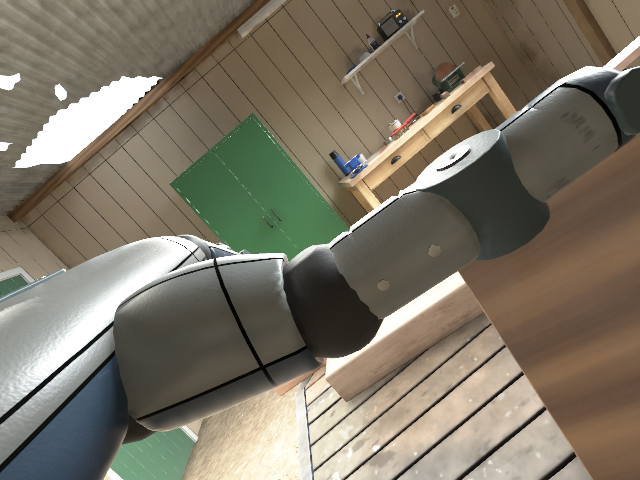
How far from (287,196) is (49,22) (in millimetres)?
1831

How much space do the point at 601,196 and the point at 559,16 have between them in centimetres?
374.5

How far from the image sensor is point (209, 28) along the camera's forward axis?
3.159 metres

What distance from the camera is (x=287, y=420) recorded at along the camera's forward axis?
2529 mm

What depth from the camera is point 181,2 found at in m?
2.561

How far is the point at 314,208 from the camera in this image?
321.7 cm

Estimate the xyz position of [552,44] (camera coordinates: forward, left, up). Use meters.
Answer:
(3.267, -2.011, 1.691)

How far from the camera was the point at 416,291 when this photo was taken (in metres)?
0.067

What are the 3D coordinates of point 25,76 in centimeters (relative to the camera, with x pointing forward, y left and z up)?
(211.4, 164.9, 91.5)

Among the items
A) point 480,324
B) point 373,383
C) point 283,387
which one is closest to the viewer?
point 480,324

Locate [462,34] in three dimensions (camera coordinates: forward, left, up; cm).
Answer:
(357.8, -135.0, 194.7)

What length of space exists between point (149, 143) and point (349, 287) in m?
3.830

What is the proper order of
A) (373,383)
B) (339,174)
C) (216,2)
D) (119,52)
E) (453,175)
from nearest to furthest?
1. (453,175)
2. (373,383)
3. (119,52)
4. (216,2)
5. (339,174)

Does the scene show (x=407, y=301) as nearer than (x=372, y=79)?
Yes

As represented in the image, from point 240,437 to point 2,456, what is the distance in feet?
10.334

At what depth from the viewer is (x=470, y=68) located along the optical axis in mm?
3629

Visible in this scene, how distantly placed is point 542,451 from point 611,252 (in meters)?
0.337

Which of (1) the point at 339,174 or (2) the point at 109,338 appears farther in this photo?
(1) the point at 339,174

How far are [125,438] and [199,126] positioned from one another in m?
3.722

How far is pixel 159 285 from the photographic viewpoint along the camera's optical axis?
74 millimetres

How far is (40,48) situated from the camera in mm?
2009

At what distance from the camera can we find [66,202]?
3453mm

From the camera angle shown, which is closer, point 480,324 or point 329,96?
point 480,324
